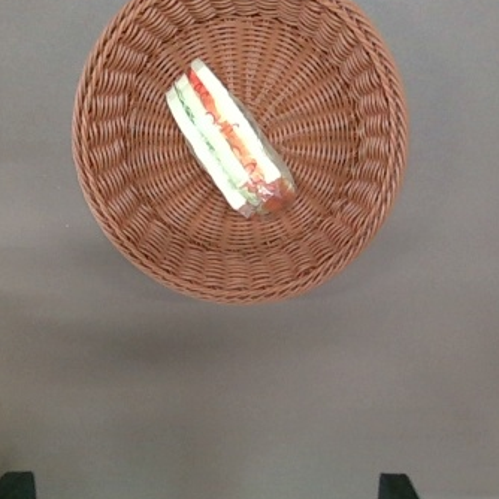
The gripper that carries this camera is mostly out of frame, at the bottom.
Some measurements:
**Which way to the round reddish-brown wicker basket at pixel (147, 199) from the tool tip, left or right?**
I'm going with left.

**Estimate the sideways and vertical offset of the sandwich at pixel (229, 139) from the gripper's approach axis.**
Go 6 mm left and 125 mm up.

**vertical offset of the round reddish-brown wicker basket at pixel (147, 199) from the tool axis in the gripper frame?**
The gripper should go 78 mm up.

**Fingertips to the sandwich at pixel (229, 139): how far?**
It measures 346 mm.

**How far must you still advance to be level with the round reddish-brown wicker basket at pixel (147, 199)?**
About 418 mm, forward only.

